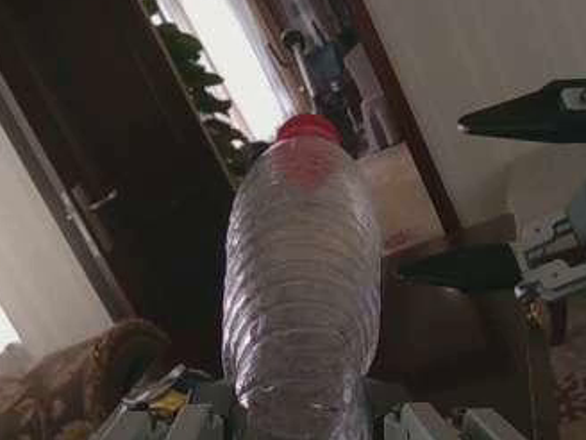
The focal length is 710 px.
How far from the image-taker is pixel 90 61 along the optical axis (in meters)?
2.403

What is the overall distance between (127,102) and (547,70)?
4.685ft

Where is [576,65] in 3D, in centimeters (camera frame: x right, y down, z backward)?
(90.1, -49.4, -229.5)

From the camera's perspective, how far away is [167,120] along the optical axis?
2.658 metres

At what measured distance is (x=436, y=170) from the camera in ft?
8.309

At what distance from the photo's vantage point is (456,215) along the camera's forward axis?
2560mm

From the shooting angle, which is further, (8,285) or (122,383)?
(8,285)

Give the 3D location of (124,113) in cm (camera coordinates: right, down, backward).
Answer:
(-59.9, -37.6, -246.8)

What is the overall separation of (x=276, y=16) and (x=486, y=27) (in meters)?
2.723

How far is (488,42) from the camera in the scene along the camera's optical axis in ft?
7.695

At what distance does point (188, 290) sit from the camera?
8.162ft

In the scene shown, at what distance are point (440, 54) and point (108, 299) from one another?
1375 mm

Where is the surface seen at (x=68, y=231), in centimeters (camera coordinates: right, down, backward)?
(-72.5, 3.7, -223.4)

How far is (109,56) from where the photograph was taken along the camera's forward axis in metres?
2.492

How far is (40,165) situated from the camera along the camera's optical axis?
216.1 cm

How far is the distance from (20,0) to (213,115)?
4.436 ft

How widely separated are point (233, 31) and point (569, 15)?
2737 millimetres

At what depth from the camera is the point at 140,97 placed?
2.568 m

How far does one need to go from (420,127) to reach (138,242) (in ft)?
3.468

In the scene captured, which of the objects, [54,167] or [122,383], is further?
[54,167]
